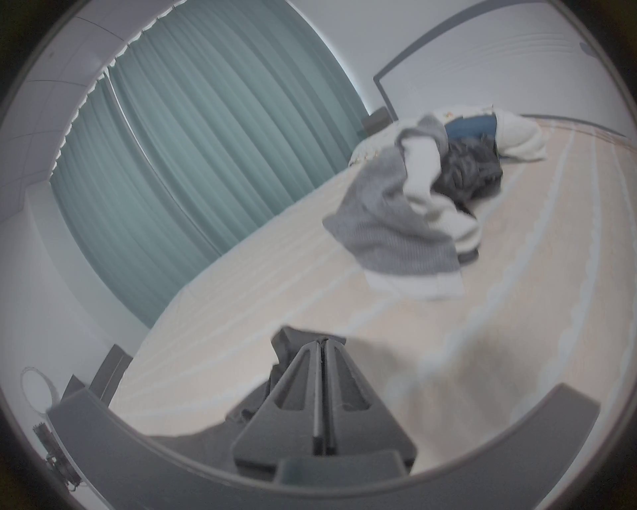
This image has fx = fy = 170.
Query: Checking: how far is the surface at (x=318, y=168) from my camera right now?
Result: 128.3 centimetres
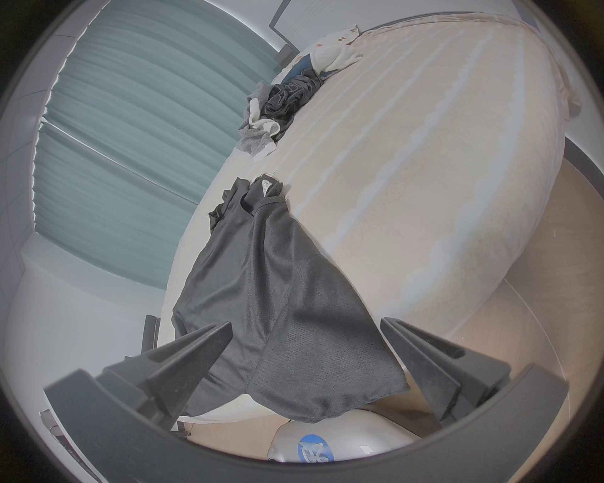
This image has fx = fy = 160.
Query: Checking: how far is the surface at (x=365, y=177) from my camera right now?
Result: 14.7 centimetres
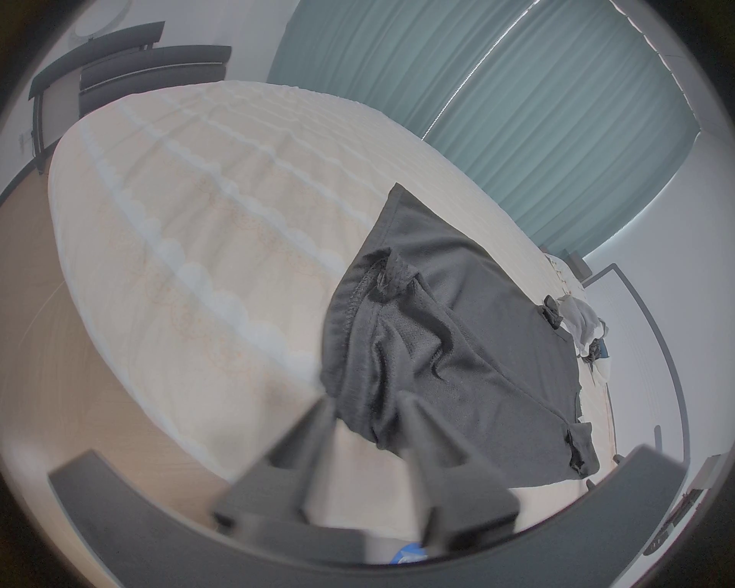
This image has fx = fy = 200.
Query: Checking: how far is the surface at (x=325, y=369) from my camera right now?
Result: 10.6 centimetres
